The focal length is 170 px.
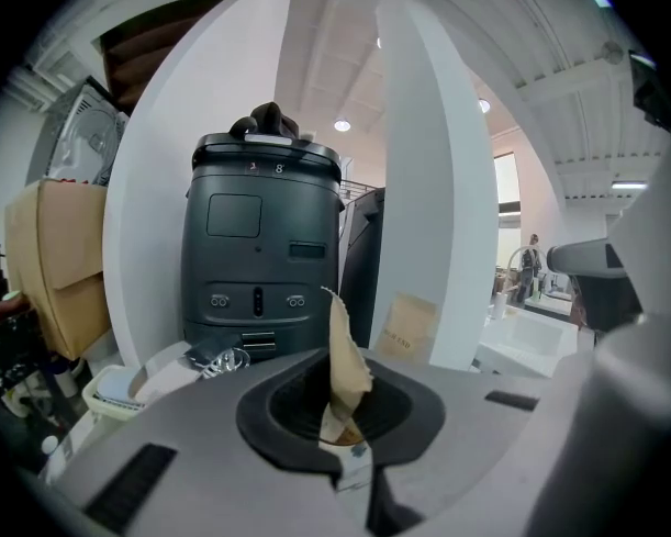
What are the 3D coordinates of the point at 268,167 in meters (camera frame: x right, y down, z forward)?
(-0.198, -0.300, 0.427)

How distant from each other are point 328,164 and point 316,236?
23.8cm

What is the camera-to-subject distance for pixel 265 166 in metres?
0.423

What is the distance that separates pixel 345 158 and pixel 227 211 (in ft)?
20.850

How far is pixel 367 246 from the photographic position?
2.595ft

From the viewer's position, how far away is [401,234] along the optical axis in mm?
390

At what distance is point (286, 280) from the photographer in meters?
0.482

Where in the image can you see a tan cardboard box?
(62, 266)

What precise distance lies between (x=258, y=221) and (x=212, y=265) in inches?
7.24

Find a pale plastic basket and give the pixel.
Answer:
(118, 392)

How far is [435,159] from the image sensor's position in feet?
0.891

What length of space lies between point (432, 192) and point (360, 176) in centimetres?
640.4

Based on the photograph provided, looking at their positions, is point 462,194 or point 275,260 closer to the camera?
point 462,194

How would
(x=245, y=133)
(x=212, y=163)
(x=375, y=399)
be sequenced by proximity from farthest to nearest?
(x=212, y=163)
(x=245, y=133)
(x=375, y=399)

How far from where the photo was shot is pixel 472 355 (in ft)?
1.059

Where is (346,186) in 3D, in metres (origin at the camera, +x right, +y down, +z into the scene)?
(0.416, -3.126, 5.891)

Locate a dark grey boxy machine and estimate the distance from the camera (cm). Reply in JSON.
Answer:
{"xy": [259, 266], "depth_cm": 45.0}

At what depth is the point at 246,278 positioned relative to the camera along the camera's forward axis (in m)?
0.441

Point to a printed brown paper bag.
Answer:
[407,326]

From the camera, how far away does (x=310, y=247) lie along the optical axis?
1.655 ft

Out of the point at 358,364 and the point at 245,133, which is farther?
the point at 245,133
